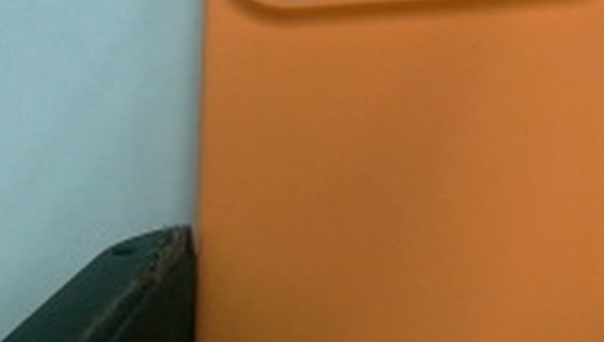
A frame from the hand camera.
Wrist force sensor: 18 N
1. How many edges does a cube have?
Twelve edges
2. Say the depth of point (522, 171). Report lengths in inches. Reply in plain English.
The estimated depth of point (522, 171) from the camera is 3.4 inches.
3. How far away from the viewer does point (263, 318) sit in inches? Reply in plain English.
The distance from the camera to point (263, 318) is 3.3 inches.
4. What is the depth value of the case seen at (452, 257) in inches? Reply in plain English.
In this image, the depth of the case seen at (452, 257) is roughly 3.3 inches.
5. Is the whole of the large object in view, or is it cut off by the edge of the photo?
It is cut off by the edge of the photo.
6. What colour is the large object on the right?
Orange
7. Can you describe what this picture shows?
A close-up of a smooth, flat-faced object beside a pale surface, with a dark gripper finger reaching in from the lower left.
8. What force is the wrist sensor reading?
The wrist sensor reads 18 N.
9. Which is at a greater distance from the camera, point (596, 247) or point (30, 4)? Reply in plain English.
In terms of distance to the camera, between point (596, 247) and point (30, 4) the larger belongs to point (30, 4).
